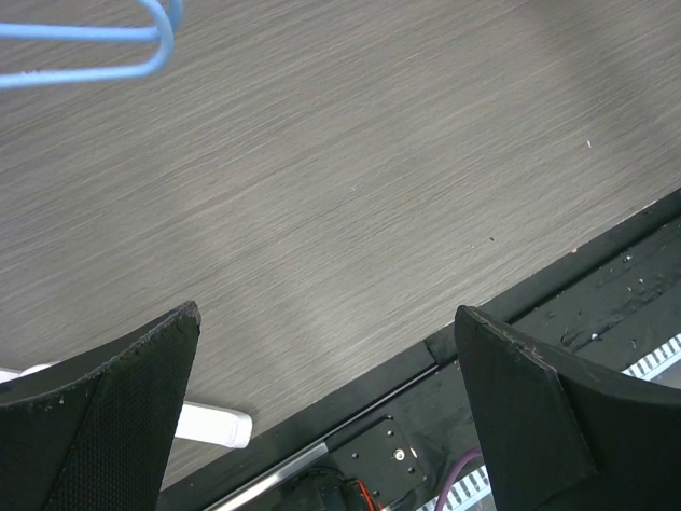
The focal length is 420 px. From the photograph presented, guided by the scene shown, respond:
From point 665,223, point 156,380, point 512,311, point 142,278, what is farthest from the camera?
point 665,223

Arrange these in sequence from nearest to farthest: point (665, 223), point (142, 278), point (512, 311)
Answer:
point (142, 278)
point (512, 311)
point (665, 223)

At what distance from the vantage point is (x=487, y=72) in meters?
0.493

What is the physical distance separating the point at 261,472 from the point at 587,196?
462mm

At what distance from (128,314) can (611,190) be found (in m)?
0.543

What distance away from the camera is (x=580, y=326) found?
454 millimetres

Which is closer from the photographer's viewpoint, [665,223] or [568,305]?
[568,305]

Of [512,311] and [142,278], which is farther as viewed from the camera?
[512,311]

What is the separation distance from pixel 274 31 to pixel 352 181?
0.195 metres

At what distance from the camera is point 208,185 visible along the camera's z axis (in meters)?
0.441

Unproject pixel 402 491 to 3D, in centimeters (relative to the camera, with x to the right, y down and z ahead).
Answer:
(6.0, 22.9, 40.6)

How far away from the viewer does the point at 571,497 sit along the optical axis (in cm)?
7.9

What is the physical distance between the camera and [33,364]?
15.71 inches

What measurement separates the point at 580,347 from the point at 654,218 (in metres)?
0.185

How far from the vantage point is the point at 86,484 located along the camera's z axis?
0.263 feet

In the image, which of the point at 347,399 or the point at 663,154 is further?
the point at 663,154

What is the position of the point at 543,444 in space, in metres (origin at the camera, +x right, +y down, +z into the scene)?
(0.043, 0.040, 0.088)

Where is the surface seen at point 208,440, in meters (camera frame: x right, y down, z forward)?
(-0.120, 0.168, 0.382)

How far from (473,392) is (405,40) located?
0.465m

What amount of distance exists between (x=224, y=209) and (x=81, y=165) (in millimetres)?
154

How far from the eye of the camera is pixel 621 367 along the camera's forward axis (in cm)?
44.7

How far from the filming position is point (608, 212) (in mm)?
480

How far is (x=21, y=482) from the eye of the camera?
0.209ft
